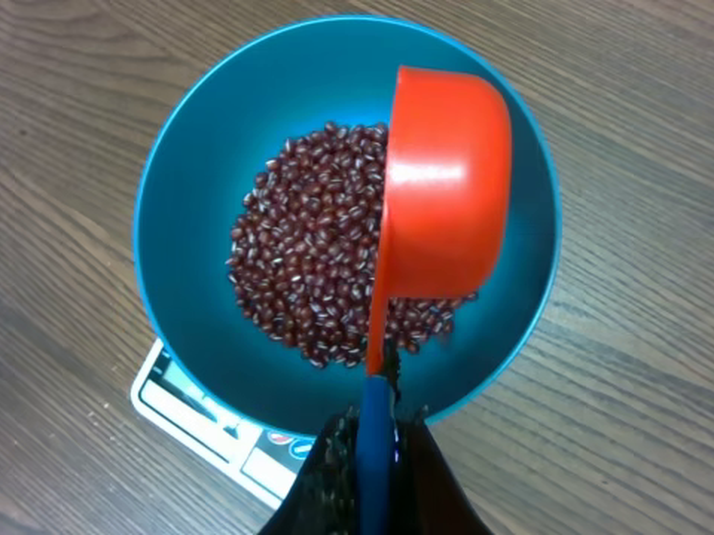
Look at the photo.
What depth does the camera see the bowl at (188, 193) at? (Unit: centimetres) 22.1 cm.
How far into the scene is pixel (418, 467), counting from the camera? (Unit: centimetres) 7.0 cm.
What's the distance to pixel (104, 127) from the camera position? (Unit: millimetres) 327 mm.
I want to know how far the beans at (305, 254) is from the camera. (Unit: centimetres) 23.5 cm.
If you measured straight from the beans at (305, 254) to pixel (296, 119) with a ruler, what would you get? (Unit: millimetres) 68 mm.
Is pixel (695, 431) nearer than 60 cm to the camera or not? Yes.
